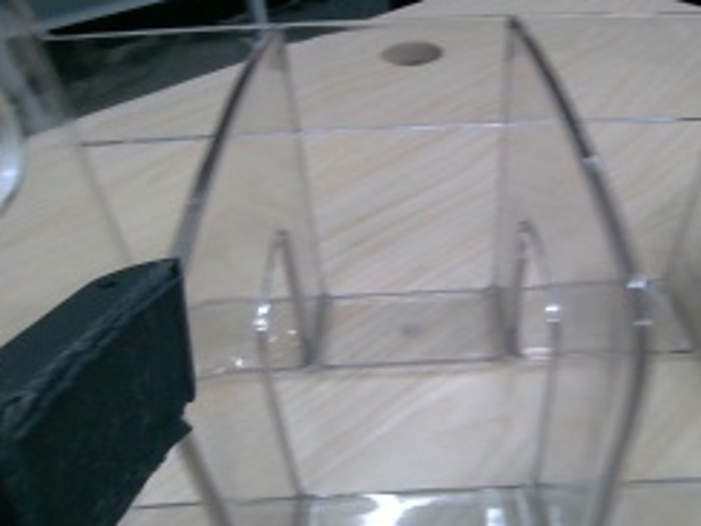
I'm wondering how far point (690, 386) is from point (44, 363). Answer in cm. They're about 23.1 centimetres apart.
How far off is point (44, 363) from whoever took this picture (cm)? That's 6.7 centimetres.
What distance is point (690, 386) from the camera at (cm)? About 22.7 centimetres.
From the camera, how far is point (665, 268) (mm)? About 275 millimetres.
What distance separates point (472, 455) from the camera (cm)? I'd estimate 22.0 centimetres.
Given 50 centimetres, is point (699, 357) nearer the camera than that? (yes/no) yes
